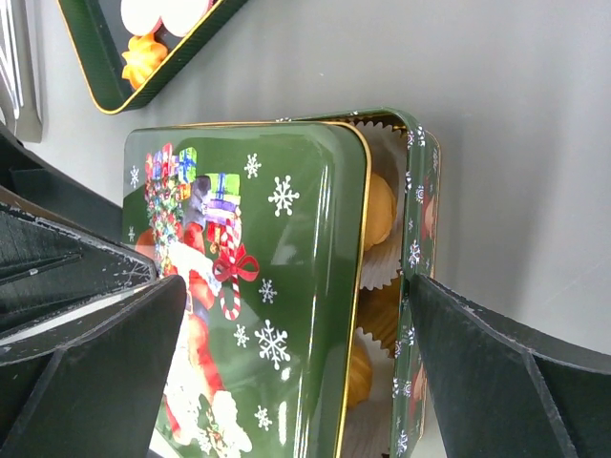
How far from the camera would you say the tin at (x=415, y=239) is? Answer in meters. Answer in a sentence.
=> The estimated depth of the tin at (x=415, y=239) from the camera is 0.134 m.
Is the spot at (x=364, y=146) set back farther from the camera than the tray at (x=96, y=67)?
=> no
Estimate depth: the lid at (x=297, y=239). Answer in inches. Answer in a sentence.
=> The z-distance from the camera to the lid at (x=297, y=239) is 5.0 in.
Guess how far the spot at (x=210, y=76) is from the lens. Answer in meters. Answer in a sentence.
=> From the lens, the spot at (x=210, y=76) is about 0.258 m away.
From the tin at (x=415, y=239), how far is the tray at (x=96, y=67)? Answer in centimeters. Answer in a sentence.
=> The actual distance between the tin at (x=415, y=239) and the tray at (x=96, y=67) is close to 30.1 cm.
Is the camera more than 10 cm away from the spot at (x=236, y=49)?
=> yes
